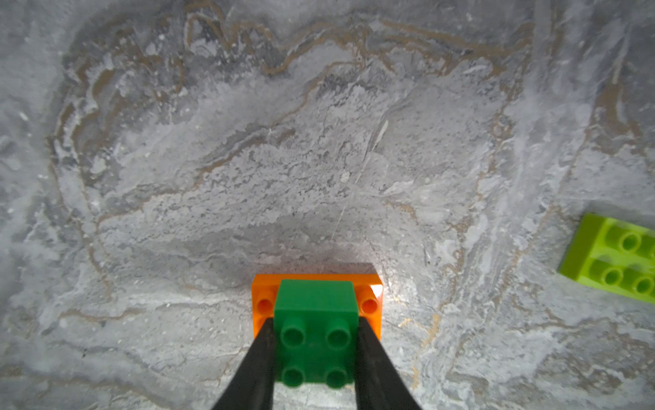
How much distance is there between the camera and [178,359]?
0.12 metres

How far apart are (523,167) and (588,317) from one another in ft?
0.29

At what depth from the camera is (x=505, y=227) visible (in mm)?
114

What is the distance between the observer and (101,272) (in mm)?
116

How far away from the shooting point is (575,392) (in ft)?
0.43

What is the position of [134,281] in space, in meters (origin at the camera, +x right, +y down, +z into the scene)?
(-0.094, 0.039, 0.117)

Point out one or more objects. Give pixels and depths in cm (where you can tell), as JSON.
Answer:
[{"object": "lime brick", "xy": [616, 262]}, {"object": "table", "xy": [248, 160], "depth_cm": 10.7}, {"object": "orange brick", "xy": [370, 303], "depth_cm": 10.6}, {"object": "dark green brick", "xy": [315, 302], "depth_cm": 8.4}]

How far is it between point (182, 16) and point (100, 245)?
4.24 inches

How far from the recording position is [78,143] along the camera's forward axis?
105 millimetres

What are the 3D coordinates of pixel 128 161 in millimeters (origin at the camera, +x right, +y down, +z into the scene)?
(-88, -17, 107)

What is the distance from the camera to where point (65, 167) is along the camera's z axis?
0.11 meters

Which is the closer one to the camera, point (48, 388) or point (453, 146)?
point (453, 146)

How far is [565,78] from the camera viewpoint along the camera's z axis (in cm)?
10.3

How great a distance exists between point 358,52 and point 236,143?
6.6cm

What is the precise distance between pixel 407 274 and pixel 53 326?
0.19m

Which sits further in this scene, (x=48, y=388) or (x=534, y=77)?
(x=48, y=388)

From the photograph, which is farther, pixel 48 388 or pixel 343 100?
pixel 48 388

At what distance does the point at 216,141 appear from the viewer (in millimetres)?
106
